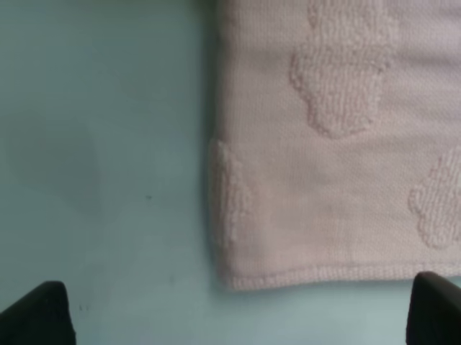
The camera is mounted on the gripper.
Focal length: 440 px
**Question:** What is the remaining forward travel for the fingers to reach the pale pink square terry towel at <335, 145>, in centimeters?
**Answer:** 4.0 centimeters

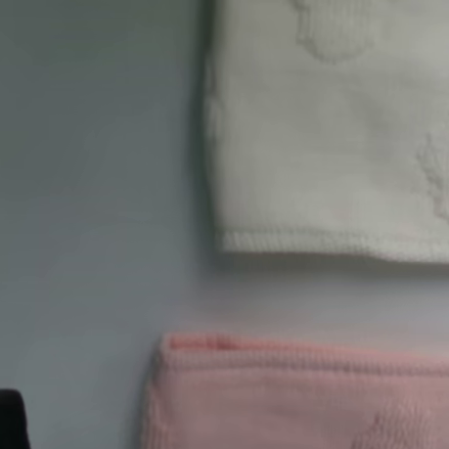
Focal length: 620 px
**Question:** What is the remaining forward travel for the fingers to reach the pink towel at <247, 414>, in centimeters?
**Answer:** 6.3 centimeters

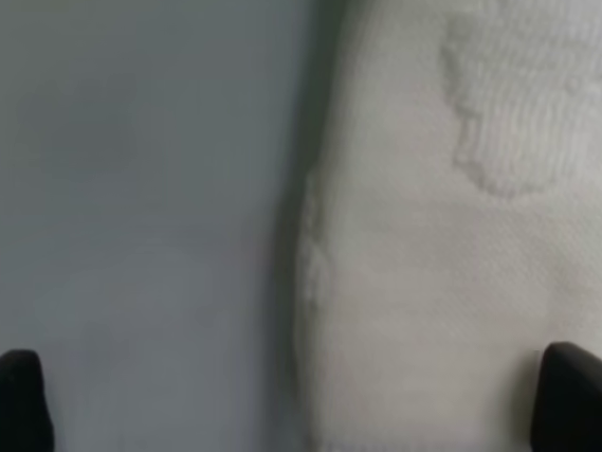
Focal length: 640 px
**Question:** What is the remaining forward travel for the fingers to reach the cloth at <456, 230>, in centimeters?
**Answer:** 0.5 centimeters

